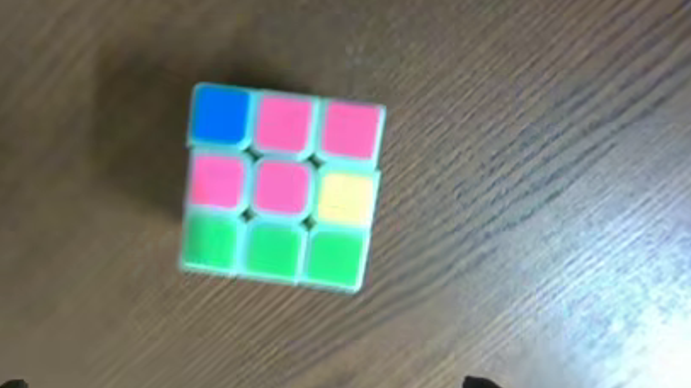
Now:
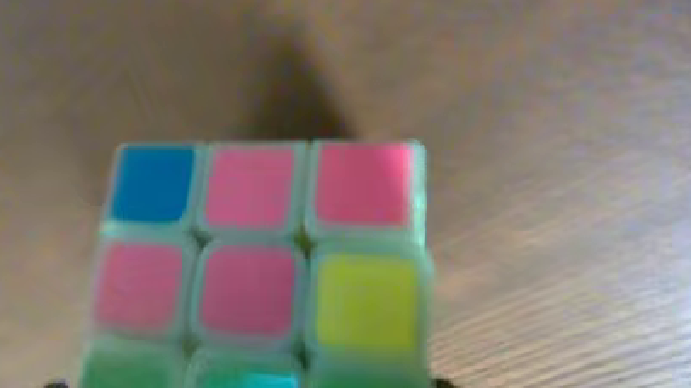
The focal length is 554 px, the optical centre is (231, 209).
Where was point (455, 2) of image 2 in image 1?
[174, 32]
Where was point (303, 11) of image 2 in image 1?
[90, 50]
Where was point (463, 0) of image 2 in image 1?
[178, 30]
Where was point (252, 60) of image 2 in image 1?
[64, 85]
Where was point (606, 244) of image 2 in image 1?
hidden
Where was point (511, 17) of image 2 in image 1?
[205, 35]
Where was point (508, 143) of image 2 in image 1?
hidden
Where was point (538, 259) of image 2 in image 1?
hidden
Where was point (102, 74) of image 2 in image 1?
out of view
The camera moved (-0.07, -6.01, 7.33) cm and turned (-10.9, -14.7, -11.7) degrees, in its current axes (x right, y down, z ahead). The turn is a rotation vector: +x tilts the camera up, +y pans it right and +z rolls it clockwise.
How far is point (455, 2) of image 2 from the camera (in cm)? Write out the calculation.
Match in image 1: (174, 32)
Lens distortion: small
Corrected for the turn = (174, 32) rotated by (10.9, 14.7, 11.7) degrees = (371, -91)
Parallax in y = -91 - 2 = -93 px
Pixels from centre = -91 - 209 = -300 px
Depth = (focal length · move down - pixels from centre · move ahead) / parallax = (554 · (-6.01) - (-300) · 7.33) / (-93) = (-3329.54 - (-2199)) / (-93) = -1130.54 / (-93) = 12.2 cm
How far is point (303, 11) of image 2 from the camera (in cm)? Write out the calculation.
Match in image 1: (90, 50)
Lens distortion: small
Corrected for the turn = (90, 50) rotated by (10.9, 14.7, 11.7) degrees = (277, -79)
Parallax in y = -79 - 11 = -90 px
Pixels from centre = -79 - 209 = -288 px
Depth = (focal length · move down - pixels from centre · move ahead) / parallax = (554 · (-6.01) - (-288) · 7.33) / (-90) = (-3329.54 - (-2111.04)) / (-90) = -1218.5 / (-90) = 13.5 cm
